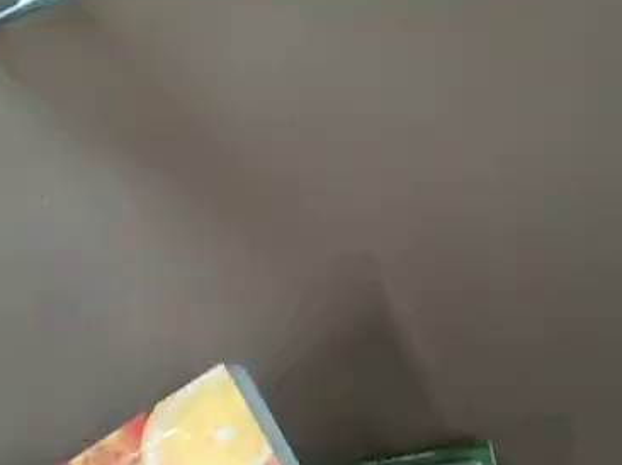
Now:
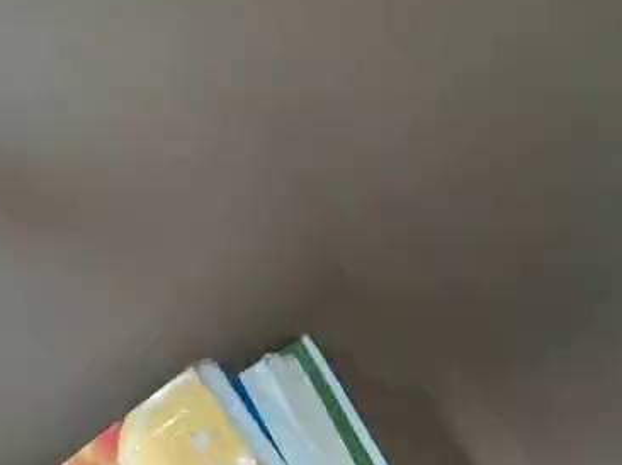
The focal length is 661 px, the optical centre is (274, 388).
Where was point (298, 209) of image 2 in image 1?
[523, 312]
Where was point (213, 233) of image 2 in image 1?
[425, 302]
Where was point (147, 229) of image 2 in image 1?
[356, 273]
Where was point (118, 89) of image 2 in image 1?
[376, 126]
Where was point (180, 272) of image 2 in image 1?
[377, 327]
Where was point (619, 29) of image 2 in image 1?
out of view
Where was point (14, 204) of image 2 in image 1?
[225, 197]
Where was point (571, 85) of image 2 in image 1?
out of view
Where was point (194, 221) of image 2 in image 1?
[410, 283]
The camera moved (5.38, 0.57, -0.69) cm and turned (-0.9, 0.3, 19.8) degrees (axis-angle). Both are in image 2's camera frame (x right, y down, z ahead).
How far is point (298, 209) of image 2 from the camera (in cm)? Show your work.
In image 1: (523, 312)
Lens distortion: small
With the camera's turn undone = (523, 312) rotated by (0.9, -0.3, -19.8) degrees = (478, 222)
Shift in x = 478 - 298 = 180 px
Pixels from centre = 478 - 274 = 204 px
Depth = (focal length * move right - pixels from centre * move ahead) / shift = (661 * 5.38 - 204 * (-0.69)) / 180 = (3556.18 - (-140.76)) / 180 = 3696.94 / 180 = 20.5 cm
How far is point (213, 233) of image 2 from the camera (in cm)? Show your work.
In image 1: (425, 302)
Lens distortion: small
With the camera's turn undone = (425, 302) rotated by (0.9, -0.3, -19.8) degrees = (382, 246)
Shift in x = 382 - 213 = 169 px
Pixels from centre = 382 - 274 = 108 px
Depth = (focal length * move right - pixels from centre * move ahead) / shift = (661 * 5.38 - 108 * (-0.69)) / 169 = (3556.18 - (-74.52)) / 169 = 3630.7 / 169 = 21.5 cm
